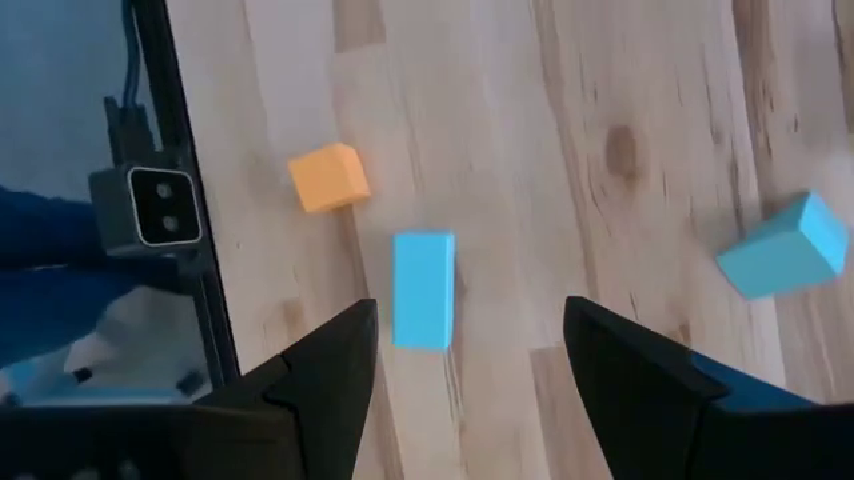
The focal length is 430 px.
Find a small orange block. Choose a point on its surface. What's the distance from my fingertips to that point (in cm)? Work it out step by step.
Where the fingertips would meet: at (477, 314), depth: about 10.9 cm
Small orange block: at (327, 172), depth: about 22.8 cm
Forward = object depth - fingertip depth = 22.8 - 10.9 = 11.9 cm
Right of the fingertips: about -6.8 cm
Down from the fingertips: about -5.4 cm
Total distance = sqrt(forward^2 + right^2 + down^2) = sqrt(11.9^2 + (-6.8)^2 + (-5.4)^2) = 14.7 cm
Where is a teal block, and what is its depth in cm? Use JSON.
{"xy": [787, 258], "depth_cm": 20.9}
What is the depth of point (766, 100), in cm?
22.5
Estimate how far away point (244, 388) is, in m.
0.06
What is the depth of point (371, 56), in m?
0.25
